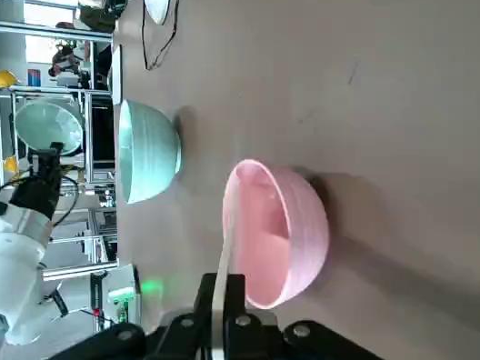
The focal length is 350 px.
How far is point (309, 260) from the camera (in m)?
0.246
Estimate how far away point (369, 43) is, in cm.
24.2
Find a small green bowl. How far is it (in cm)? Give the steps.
Pixel: (150, 152)
Edge pixels: (149, 106), (149, 197)
Apparent size = 197 - 106 = 91 px
Real size ~ 16.5 cm
Distance = focal length * real size / apparent size = 350 * 16.5 / 91 = 63.5 cm
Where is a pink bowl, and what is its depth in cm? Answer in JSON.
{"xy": [292, 265], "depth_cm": 23.5}
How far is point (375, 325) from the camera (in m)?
0.244
